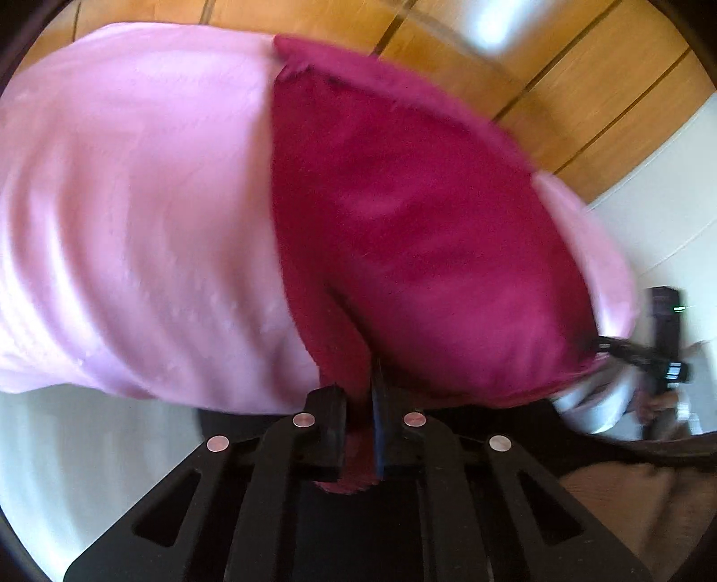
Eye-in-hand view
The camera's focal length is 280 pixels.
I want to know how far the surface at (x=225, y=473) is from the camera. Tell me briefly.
Close to 56 mm.
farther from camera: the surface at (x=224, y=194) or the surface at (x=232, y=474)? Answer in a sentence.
The farther one is the surface at (x=224, y=194).
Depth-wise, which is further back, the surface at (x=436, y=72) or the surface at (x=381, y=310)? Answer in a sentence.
The surface at (x=436, y=72) sits farther back.
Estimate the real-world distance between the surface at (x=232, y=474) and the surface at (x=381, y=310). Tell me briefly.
Looks like 109 mm.
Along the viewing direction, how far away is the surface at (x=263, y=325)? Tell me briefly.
123 mm, roughly.
